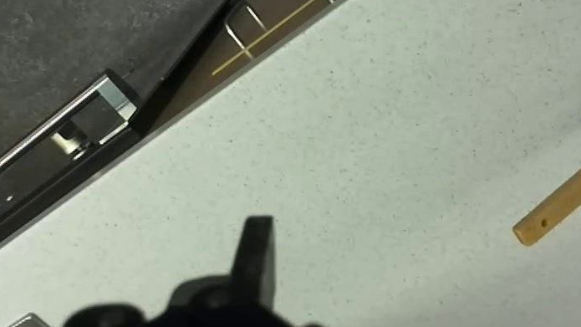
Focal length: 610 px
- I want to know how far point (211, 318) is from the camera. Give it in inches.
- 4.4 in
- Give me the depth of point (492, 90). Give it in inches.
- 17.7 in
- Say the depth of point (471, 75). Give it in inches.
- 17.6 in
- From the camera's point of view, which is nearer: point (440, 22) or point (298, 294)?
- point (440, 22)
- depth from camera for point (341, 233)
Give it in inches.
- 20.9 in
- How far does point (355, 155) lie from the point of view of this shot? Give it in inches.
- 19.4 in
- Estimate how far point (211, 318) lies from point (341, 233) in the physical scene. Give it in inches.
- 16.7 in
